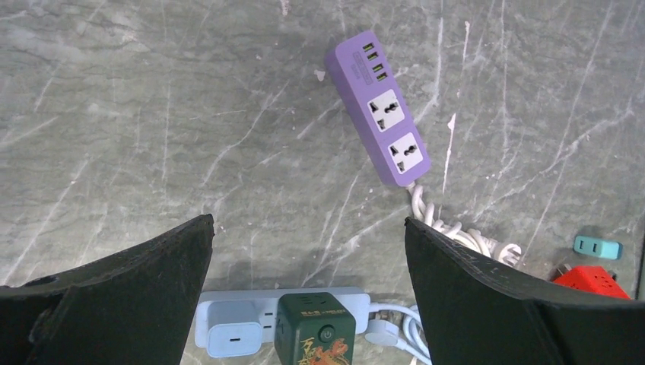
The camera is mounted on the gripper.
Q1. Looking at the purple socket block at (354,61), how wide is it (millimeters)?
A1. 57 mm

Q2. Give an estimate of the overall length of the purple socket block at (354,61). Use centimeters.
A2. 15.8 cm

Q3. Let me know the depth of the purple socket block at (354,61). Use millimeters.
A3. 318 mm

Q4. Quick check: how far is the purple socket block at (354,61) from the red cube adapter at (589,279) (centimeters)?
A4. 43.0 cm

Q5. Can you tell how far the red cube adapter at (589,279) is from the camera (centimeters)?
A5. 43.8 cm

